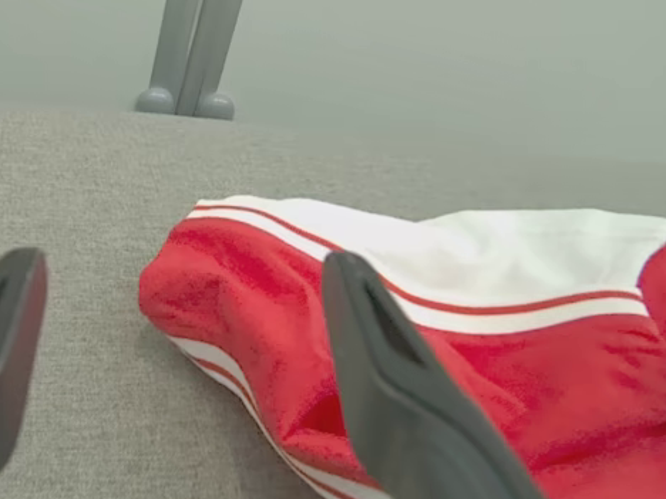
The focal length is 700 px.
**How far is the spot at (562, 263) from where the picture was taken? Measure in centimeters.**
Roughly 26.7 cm

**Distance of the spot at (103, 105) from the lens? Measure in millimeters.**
Roughly 687 mm

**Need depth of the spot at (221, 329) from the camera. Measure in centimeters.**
Roughly 22.0 cm

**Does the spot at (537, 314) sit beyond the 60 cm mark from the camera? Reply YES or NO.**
NO

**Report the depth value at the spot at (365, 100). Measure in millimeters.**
Roughly 804 mm

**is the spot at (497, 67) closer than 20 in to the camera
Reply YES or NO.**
NO

